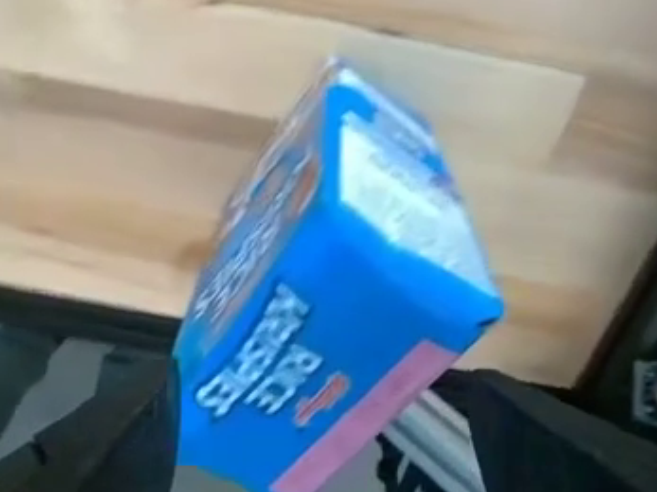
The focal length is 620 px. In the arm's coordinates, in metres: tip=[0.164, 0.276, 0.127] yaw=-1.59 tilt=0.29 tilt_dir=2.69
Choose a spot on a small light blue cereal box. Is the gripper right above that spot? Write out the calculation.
Small light blue cereal box: at (337, 282)
Where the gripper would land: (331, 358)
Error right in the picture ≈ 0.001 m
Error up in the picture ≈ 0.016 m
Picture right, in the arm's axes = (cos(yaw), sin(yaw)) = (cos(-1.59), sin(-1.59)) = (-0.019, -1.000)
Picture up, in the arm's axes = (-sin(yaw), cos(yaw)) = (1.000, -0.019)
Move = error right × picture right + error up × picture up = 0.001 × (-0.019, -1.000) + 0.016 × (1.000, -0.019) = (0.016, -0.001) m
New position = tip + move = (0.164, 0.276) + (0.016, -0.001) = (0.180, 0.275) m
Length of the move = √(0.016² + (-0.001)²) = 0.016 m
Lined up (within 0.02 m)? 0.016 < 0.02, so yes
